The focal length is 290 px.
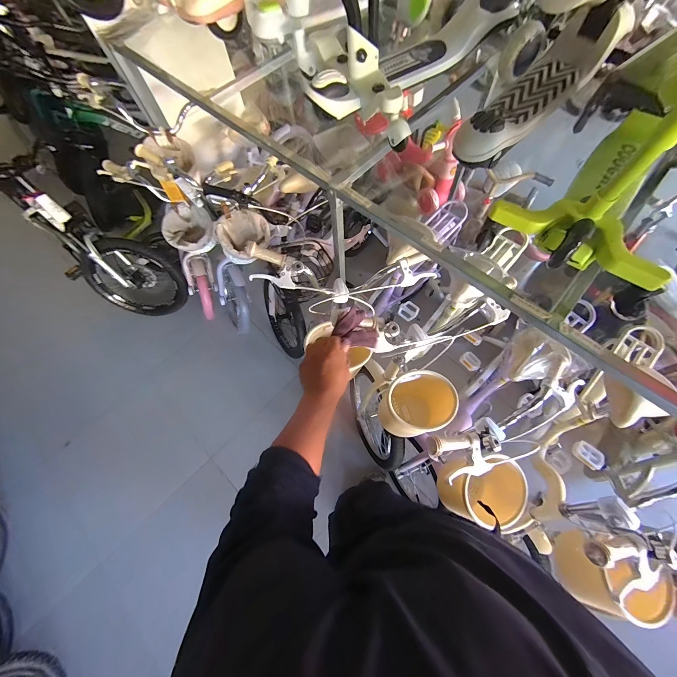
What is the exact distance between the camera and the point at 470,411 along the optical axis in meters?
1.134

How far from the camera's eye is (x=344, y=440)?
1415 millimetres

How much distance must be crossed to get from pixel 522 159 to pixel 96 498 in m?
2.823

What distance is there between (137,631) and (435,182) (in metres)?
2.620

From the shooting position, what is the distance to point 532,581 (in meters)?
0.315

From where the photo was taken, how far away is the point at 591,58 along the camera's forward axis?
2.288 ft

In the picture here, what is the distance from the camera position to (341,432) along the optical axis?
142.8 cm

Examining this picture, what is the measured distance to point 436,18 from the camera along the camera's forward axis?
0.887m

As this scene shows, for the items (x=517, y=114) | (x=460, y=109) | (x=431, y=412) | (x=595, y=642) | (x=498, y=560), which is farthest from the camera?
(x=460, y=109)

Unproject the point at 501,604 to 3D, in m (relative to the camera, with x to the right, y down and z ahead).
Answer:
(0.135, 0.222, 0.241)

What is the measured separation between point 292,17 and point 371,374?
1.131 metres

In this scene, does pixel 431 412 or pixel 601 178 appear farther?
pixel 431 412

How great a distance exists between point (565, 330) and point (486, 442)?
10.14 inches

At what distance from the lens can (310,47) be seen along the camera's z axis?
0.804 m

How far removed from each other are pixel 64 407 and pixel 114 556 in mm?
802

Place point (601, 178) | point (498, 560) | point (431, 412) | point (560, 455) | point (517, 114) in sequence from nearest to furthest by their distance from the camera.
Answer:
point (498, 560)
point (601, 178)
point (517, 114)
point (431, 412)
point (560, 455)

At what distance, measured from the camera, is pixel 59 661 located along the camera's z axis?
1.131m

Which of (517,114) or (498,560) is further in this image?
(517,114)

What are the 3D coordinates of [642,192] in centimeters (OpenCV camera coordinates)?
(72.0, -34.5, 68.6)

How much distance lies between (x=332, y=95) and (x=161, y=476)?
6.577 ft

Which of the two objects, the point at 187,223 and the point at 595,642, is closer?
the point at 595,642

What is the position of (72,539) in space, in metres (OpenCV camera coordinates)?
(-1.280, 0.965, 1.395)

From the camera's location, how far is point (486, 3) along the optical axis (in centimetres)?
72.3
